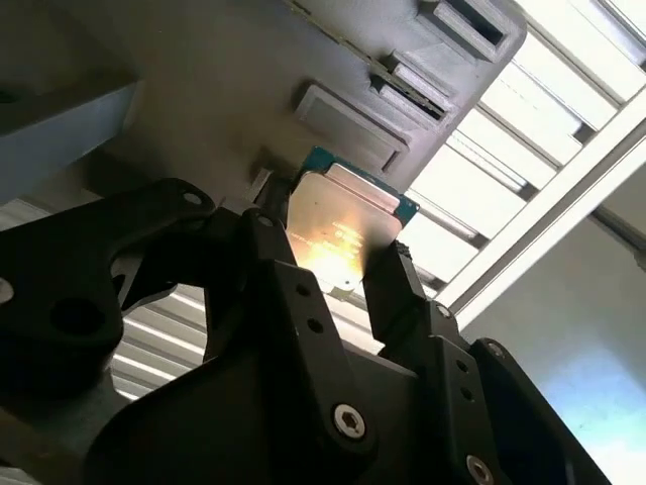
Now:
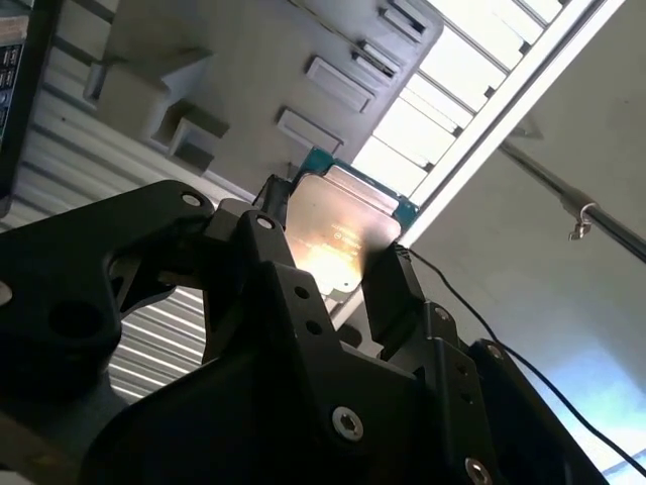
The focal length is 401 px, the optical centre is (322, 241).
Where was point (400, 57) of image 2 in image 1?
[450, 83]
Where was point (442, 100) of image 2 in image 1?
[511, 148]
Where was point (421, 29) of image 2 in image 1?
[494, 37]
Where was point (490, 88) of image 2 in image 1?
[586, 127]
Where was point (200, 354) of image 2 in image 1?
hidden
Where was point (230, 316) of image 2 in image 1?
on the gripper
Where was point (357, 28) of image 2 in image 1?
[381, 36]
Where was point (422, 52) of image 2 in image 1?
[488, 73]
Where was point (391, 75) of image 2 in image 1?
[438, 115]
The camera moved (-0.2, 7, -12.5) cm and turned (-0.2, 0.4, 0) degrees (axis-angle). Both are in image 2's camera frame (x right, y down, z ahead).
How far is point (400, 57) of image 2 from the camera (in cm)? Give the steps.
Same point in image 1: (450, 83)
Lens distortion: small
Corrected for the turn = (450, 83) rotated by (0.2, -0.4, 0) degrees = (447, 82)
Shift in x = 447 - 400 = 47 px
Pixels from centre = 447 - 322 = 125 px
Depth = (focal length * move right - pixels from centre * move ahead) / shift = (401 * (-0.2) - 125 * (-12.5)) / 47 = (-80.2 - (-1562.5)) / 47 = 1482.3 / 47 = 31.5 cm
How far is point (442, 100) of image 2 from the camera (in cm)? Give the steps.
Same point in image 1: (511, 148)
Lens distortion: small
Corrected for the turn = (511, 148) rotated by (0.2, -0.4, 0) degrees = (508, 147)
Shift in x = 508 - 442 = 66 px
Pixels from centre = 508 - 322 = 186 px
Depth = (focal length * move right - pixels from centre * move ahead) / shift = (401 * (-0.2) - 186 * (-12.5)) / 66 = (-80.2 - (-2325)) / 66 = 2244.8 / 66 = 34.0 cm
